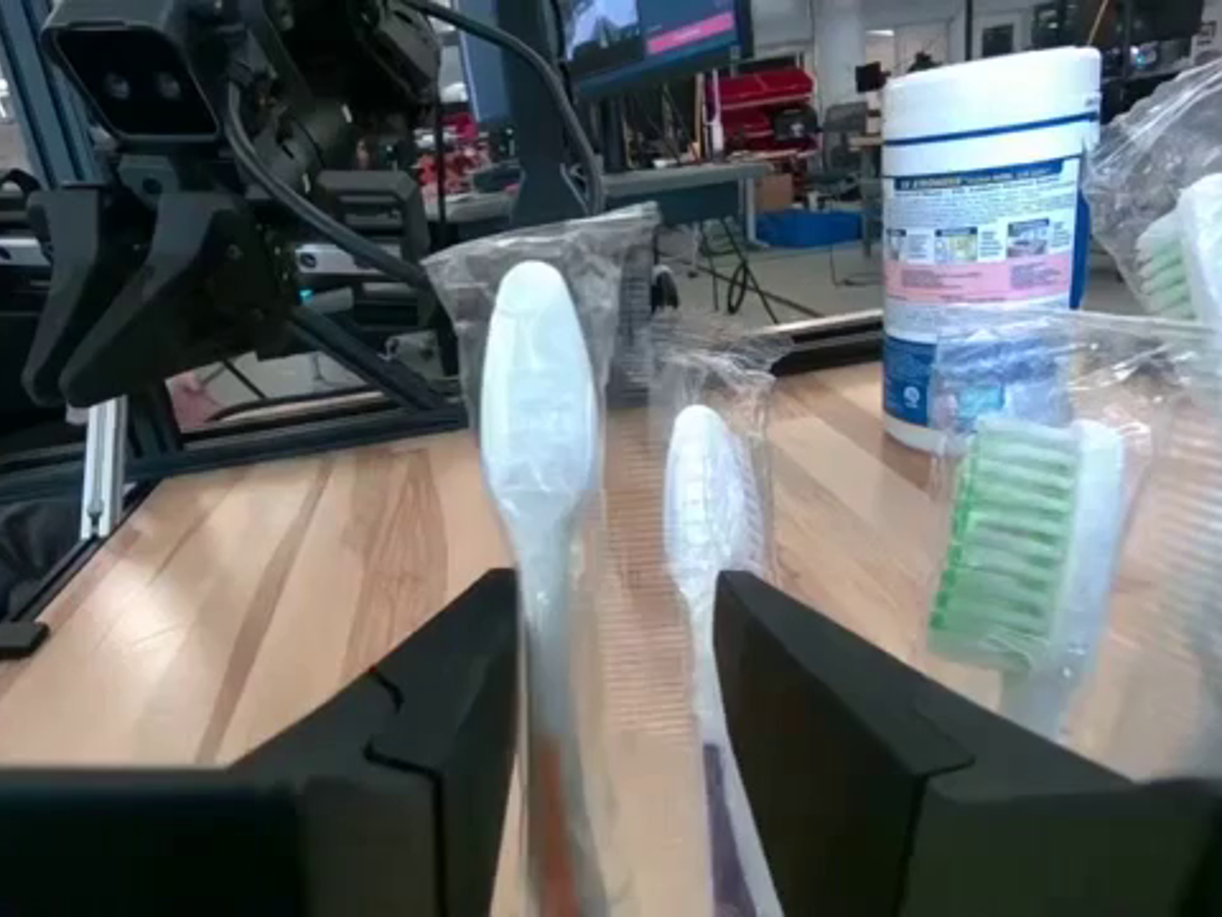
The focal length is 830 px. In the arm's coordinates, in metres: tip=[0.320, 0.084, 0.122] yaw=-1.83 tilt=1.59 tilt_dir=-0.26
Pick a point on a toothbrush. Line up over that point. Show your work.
Toothbrush: pixel (711, 497)
Spot straight below the gripper: (619, 602)
Offset right in the image ≈ 0.015 m
Offset up in the image ≈ 0.011 m
Image right, in the arm's axes = (cos(yaw), sin(yaw)) = (cos(-1.83), sin(-1.83)) = (-0.256, -0.967)
Image up, in the arm's axes = (-sin(yaw), cos(yaw)) = (0.967, -0.256)
Move = offset right × image right + offset up × image up = 0.015 × (-0.256, -0.967) + 0.011 × (0.967, -0.256) = (0.007, -0.017) m
Goal = tip + move = (0.320, 0.084) + (0.007, -0.017) = (0.327, 0.067) m
Distance to move = √(0.007² + (-0.017)²) = 0.018 m
Lined up before moving (within 0.02 m)? 0.018 < 0.02, so yes
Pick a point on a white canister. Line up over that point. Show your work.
White canister: pixel (989, 118)
Spot straight below the gripper: (619, 602)
Offset right in the image ≈ 0.229 m
Offset up in the image ≈ 0.358 m
Image right, in the arm's axes = (cos(yaw), sin(yaw)) = (cos(-1.83), sin(-1.83)) = (-0.256, -0.967)
Image up, in the arm's axes = (-sin(yaw), cos(yaw)) = (0.967, -0.256)
Move = offset right × image right + offset up × image up = 0.229 × (-0.256, -0.967) + 0.358 × (0.967, -0.256) = (0.288, -0.313) m
Goal = tip + move = (0.320, 0.084) + (0.288, -0.313) = (0.608, -0.229) m
Distance to move = √(0.288² + (-0.313)²) = 0.425 m
Lined up before moving (within 0.02 m)? 0.425 ≥ 0.02, so no
